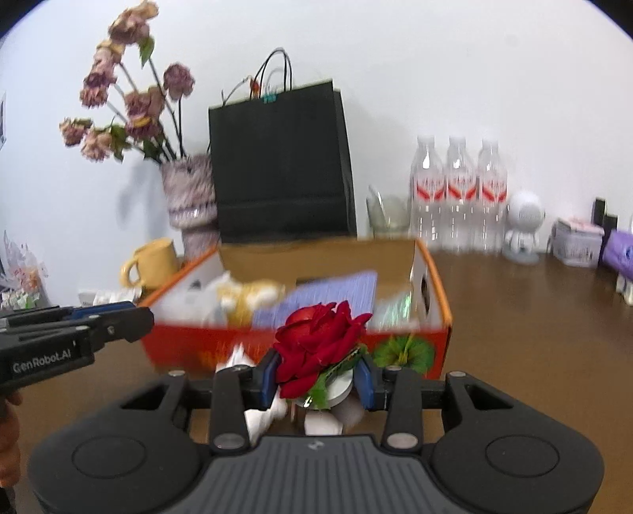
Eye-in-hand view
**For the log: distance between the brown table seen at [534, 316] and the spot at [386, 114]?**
Somewhere around 44.6cm.

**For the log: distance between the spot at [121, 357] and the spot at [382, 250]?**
Somewhere around 41.5cm.

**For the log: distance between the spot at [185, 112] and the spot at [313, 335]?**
Somewhere around 70.9cm.

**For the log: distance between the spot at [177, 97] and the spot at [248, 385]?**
Somewhere around 54.1cm.

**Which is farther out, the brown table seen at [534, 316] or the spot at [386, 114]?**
The spot at [386, 114] is deeper.

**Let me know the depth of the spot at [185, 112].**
Looks like 57.4cm.

